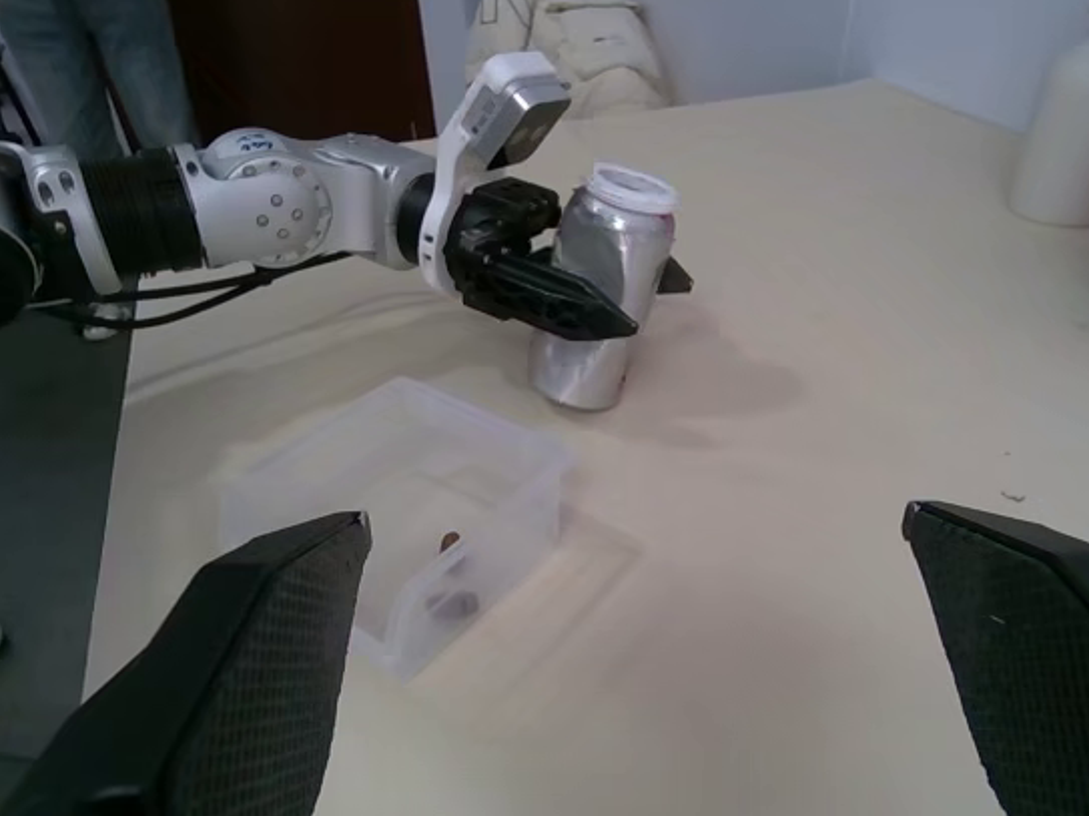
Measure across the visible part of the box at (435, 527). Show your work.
Actual size ≈ 10.7 cm
Edge pixels: (302, 429), (515, 587)
Size in the image = √((515 - 302)² + (587 - 429)²) = 265 px
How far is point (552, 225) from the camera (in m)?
0.399
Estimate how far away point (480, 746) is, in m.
0.269
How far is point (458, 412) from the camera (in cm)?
32.7
